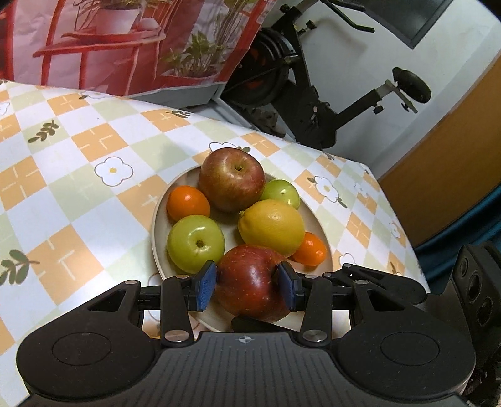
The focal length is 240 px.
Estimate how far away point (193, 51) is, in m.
0.775
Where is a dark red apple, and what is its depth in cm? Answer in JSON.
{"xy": [250, 288], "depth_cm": 13.9}
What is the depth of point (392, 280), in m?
0.175
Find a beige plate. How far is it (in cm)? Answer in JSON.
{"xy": [156, 225], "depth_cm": 18.6}
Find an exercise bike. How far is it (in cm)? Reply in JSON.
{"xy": [313, 94], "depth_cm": 92.8}
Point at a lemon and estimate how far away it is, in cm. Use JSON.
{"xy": [271, 227], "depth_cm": 20.7}
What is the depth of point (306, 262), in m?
0.247
